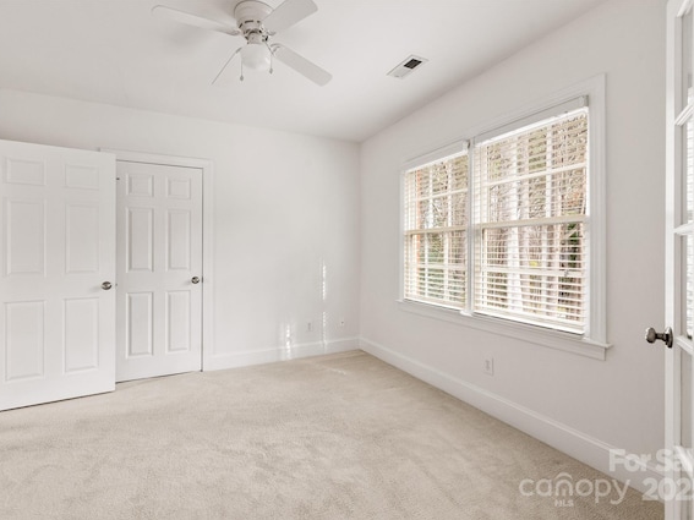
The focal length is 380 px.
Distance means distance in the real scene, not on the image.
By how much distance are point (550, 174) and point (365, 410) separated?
83.6 inches

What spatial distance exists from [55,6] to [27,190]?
1496mm

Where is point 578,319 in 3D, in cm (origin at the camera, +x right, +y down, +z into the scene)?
(140, 36, 231)

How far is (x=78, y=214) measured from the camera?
3.15 m

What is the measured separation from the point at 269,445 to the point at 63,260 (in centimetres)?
229

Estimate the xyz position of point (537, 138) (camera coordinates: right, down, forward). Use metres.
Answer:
(1.27, -0.80, 2.54)

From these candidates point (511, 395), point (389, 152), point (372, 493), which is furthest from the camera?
point (389, 152)

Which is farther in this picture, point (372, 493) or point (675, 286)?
point (372, 493)

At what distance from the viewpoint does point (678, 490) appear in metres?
1.27

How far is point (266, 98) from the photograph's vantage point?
3.35m

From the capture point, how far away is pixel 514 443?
241cm

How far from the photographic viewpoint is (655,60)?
190 cm

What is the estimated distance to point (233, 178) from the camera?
4.01 metres

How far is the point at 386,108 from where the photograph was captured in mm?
3603

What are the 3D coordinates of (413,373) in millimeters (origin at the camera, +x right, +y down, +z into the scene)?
(644, 1110, 3720)

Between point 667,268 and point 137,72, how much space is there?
344 cm

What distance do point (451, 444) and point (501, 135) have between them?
7.01ft

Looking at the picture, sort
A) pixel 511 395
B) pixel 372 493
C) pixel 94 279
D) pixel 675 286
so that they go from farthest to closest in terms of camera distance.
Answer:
1. pixel 94 279
2. pixel 511 395
3. pixel 372 493
4. pixel 675 286

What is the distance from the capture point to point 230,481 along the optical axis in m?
2.02

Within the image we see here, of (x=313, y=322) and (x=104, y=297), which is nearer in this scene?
(x=104, y=297)

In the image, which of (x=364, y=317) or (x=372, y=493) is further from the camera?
(x=364, y=317)

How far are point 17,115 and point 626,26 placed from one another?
4.38 m

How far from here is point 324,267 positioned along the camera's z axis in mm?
4525
